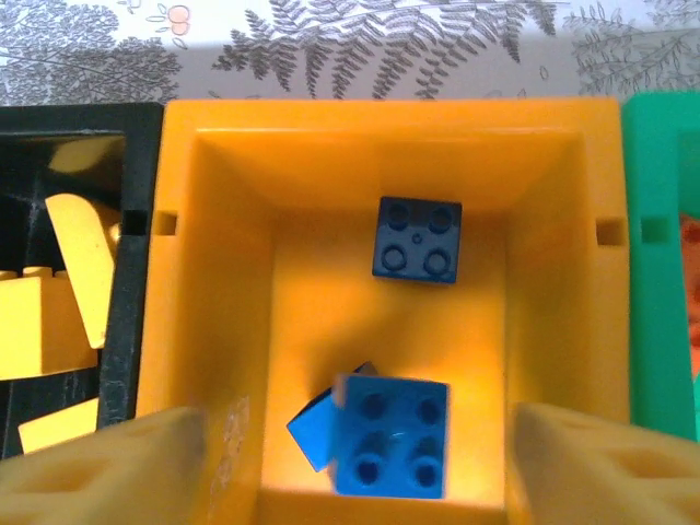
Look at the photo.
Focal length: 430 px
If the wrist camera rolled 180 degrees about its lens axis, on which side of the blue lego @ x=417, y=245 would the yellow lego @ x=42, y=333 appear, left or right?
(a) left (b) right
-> b
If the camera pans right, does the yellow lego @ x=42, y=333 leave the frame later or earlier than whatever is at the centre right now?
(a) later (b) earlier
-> b
